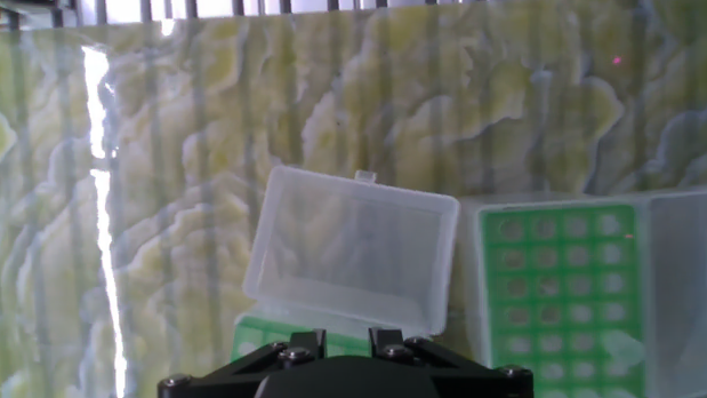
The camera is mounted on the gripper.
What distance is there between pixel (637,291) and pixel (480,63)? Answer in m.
roughly 0.213 m
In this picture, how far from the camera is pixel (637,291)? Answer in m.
roughly 0.290 m
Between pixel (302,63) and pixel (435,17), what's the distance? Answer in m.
roughly 0.115 m
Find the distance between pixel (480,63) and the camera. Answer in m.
roughly 0.417 m
